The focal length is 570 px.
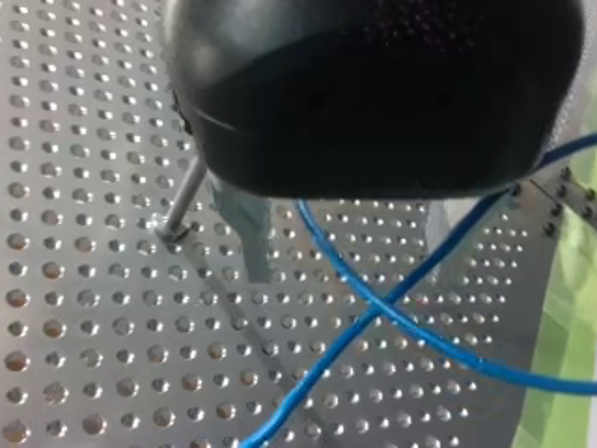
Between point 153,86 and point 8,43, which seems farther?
point 153,86

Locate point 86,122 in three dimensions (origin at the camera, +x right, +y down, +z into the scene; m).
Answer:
(-0.115, -0.055, 0.313)

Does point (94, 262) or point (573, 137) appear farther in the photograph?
point (573, 137)

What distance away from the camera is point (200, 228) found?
1.014 ft

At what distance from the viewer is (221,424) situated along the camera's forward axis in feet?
0.831

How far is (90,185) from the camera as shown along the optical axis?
292 mm

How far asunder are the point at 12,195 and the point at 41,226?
22 millimetres

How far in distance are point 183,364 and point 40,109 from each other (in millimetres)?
156

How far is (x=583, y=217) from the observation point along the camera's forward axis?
1.626ft

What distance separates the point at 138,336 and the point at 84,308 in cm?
2.7

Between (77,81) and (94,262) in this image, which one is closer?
(94,262)

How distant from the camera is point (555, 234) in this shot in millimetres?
461

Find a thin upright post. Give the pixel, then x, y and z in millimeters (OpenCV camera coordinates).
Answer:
[185,198], at (-55, -12, 278)

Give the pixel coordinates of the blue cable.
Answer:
(383, 305)

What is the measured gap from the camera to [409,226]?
38.6 cm

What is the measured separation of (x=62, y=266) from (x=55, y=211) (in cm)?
3.0

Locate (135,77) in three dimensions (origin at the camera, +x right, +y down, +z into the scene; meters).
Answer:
(-0.098, -0.088, 0.346)

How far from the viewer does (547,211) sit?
475 mm

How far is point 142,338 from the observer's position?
25.9cm
